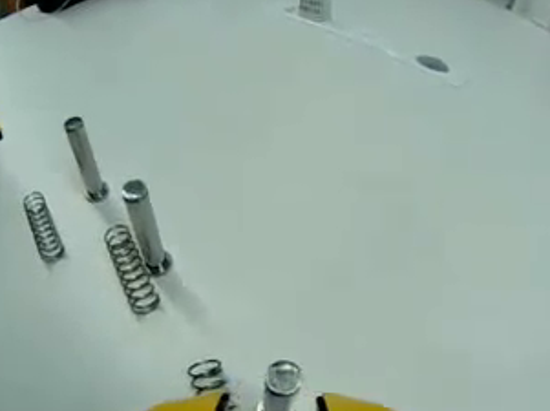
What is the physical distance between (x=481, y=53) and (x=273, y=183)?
402 mm

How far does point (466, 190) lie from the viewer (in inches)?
10.00

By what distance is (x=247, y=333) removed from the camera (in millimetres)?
176

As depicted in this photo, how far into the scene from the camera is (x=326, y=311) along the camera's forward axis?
18.6 centimetres

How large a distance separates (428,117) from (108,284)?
28.3 centimetres

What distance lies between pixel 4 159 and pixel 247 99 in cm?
21.1

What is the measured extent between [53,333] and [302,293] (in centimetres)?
13.1

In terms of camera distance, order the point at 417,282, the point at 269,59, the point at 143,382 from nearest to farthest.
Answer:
the point at 143,382, the point at 417,282, the point at 269,59

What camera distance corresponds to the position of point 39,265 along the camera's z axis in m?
0.19

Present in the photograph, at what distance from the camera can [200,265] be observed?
20.1 cm

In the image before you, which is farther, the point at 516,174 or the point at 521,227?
the point at 516,174

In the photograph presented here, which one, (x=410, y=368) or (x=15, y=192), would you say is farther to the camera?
(x=15, y=192)

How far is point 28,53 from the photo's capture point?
0.40m

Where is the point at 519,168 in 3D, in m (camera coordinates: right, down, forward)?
(0.206, -0.032, 0.278)

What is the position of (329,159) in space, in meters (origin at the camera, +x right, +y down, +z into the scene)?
(0.038, -0.032, 0.267)

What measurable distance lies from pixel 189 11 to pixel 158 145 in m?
0.30

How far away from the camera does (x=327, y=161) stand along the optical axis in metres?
0.27

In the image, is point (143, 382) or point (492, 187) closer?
point (143, 382)

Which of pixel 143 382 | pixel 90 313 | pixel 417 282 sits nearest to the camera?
pixel 143 382

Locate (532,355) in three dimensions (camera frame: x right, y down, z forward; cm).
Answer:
(14.3, 8.2, 16.7)

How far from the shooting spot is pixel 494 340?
0.17 meters

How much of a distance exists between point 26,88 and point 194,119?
211 mm

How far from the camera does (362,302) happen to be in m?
0.19
